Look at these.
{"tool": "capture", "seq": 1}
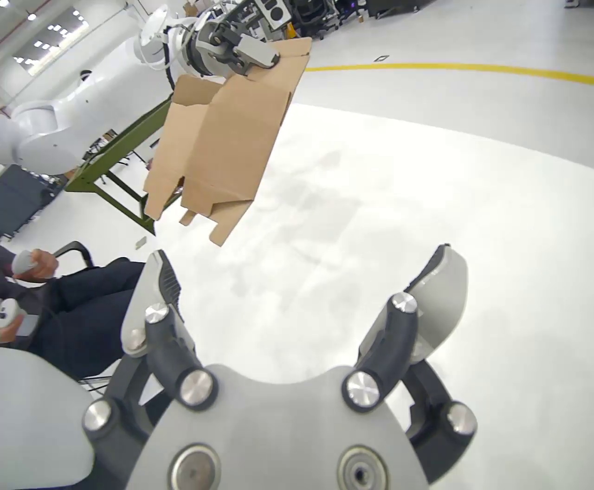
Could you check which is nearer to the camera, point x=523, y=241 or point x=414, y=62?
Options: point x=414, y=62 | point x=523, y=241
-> point x=523, y=241
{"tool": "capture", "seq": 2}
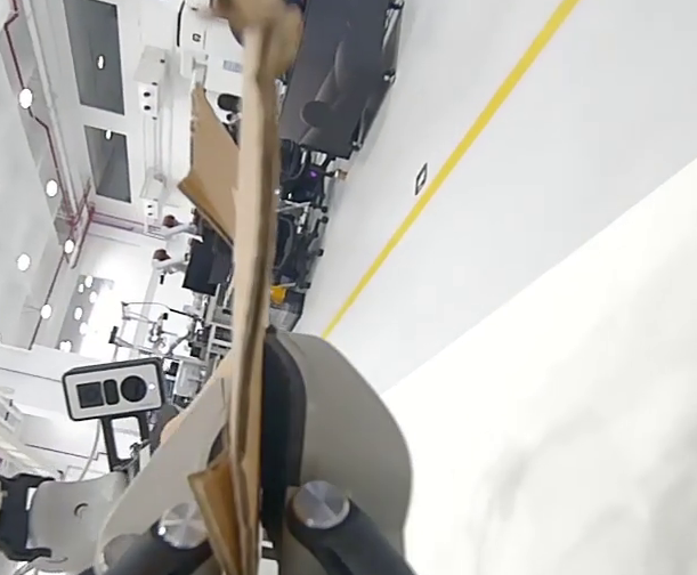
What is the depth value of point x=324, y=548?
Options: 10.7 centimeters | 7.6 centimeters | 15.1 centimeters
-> 7.6 centimeters
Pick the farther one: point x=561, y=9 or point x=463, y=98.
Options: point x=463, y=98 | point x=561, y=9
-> point x=463, y=98
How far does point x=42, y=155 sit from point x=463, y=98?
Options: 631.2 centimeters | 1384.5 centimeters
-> 631.2 centimeters
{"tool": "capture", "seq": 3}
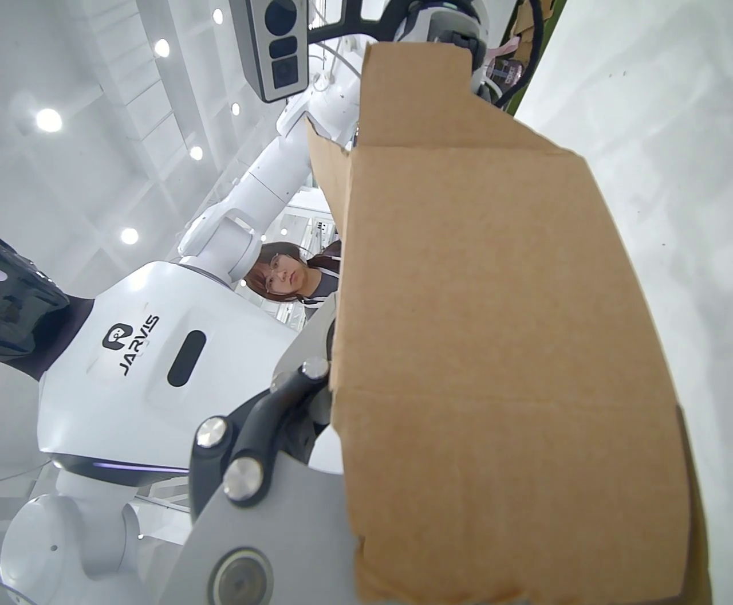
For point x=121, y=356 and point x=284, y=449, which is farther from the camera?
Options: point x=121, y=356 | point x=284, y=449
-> point x=121, y=356
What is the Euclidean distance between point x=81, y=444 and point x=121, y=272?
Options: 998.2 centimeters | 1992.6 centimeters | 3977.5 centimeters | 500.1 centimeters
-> 500.1 centimeters
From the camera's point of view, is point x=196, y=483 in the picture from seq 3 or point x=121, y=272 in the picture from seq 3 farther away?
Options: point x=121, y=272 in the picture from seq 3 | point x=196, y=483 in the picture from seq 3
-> point x=121, y=272 in the picture from seq 3
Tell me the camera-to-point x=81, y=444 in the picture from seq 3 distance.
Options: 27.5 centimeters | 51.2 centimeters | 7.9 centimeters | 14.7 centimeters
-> 27.5 centimeters
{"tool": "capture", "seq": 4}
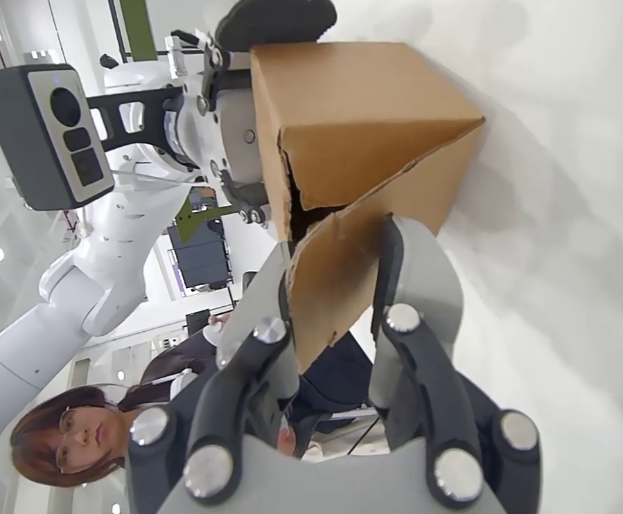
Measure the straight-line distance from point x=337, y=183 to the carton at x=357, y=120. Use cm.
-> 2.3 centimeters
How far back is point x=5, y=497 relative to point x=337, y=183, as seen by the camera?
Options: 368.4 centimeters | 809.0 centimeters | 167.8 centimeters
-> 368.4 centimeters
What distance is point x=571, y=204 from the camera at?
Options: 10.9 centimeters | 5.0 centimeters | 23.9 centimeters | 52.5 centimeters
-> 10.9 centimeters
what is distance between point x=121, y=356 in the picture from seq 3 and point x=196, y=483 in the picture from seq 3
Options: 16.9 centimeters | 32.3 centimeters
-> 32.3 centimeters
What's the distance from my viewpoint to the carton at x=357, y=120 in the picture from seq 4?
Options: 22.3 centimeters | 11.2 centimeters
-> 11.2 centimeters
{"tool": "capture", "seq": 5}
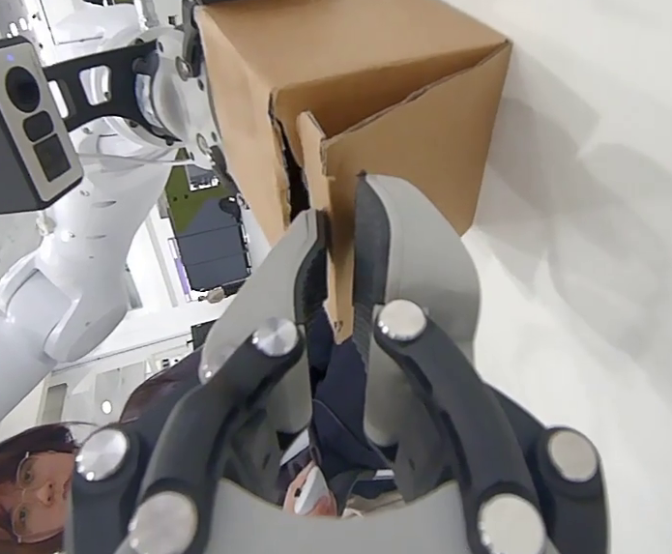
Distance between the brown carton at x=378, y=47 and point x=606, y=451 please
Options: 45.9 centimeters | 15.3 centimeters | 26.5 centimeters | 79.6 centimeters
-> 15.3 centimeters
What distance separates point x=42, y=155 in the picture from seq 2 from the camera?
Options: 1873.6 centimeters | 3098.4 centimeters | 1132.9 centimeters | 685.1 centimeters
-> 685.1 centimeters
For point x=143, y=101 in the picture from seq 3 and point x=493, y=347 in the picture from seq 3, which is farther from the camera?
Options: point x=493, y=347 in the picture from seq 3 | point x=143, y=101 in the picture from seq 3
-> point x=143, y=101 in the picture from seq 3
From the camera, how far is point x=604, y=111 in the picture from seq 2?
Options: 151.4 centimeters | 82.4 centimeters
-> 151.4 centimeters
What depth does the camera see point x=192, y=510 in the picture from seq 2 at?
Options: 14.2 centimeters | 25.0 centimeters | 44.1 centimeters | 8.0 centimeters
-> 8.0 centimeters
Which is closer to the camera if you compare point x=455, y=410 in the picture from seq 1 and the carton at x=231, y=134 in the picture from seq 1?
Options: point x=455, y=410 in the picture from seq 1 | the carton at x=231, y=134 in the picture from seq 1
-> point x=455, y=410 in the picture from seq 1
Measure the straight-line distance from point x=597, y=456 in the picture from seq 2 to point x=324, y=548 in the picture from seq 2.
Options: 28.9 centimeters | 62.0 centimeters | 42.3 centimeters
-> 28.9 centimeters
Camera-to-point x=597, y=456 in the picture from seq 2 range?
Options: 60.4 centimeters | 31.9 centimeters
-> 31.9 centimeters
